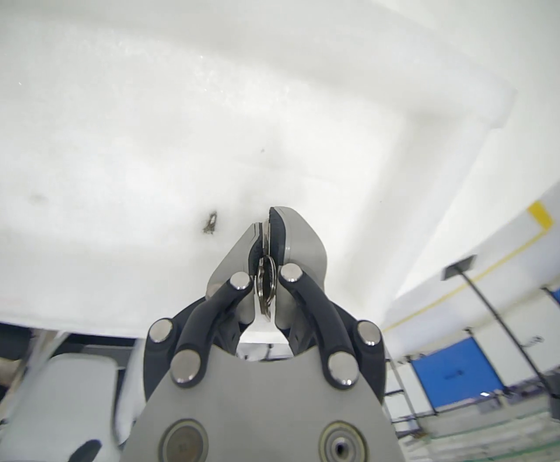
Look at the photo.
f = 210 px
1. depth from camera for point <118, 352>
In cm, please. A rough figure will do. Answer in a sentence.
The distance from the camera to point <118, 352> is 50 cm.
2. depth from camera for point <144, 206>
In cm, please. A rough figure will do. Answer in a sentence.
The distance from the camera to point <144, 206> is 17 cm.
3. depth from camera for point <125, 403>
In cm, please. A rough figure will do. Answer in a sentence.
The distance from the camera to point <125, 403> is 42 cm.
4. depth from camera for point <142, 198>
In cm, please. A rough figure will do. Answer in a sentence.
The distance from the camera to point <142, 198> is 16 cm.
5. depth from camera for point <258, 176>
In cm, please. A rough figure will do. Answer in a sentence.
The distance from the camera to point <258, 176> is 17 cm.
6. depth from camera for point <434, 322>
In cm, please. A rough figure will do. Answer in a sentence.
The distance from the camera to point <434, 322> is 289 cm.
